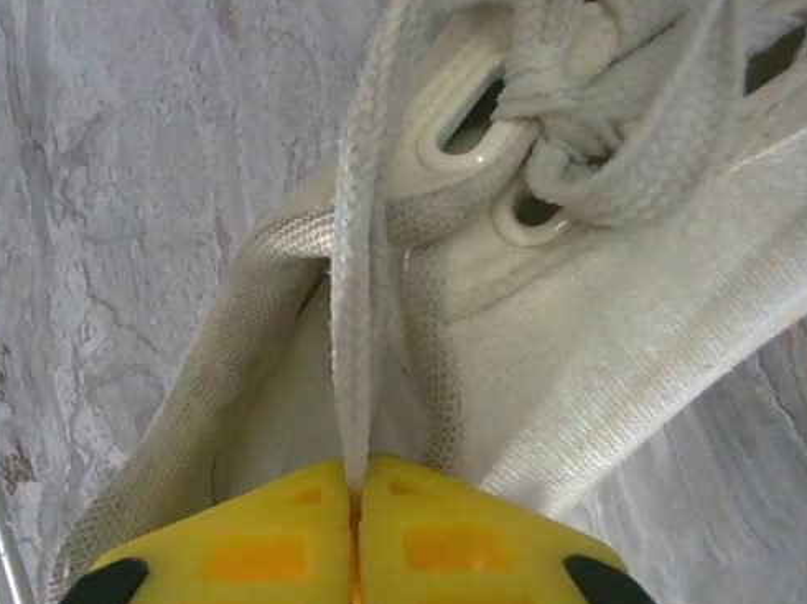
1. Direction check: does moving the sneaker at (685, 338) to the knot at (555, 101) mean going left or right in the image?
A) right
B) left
B)
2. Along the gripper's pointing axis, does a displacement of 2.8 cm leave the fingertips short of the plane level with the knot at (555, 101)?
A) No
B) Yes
A)
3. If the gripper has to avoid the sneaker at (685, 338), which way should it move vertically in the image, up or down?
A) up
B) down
B)
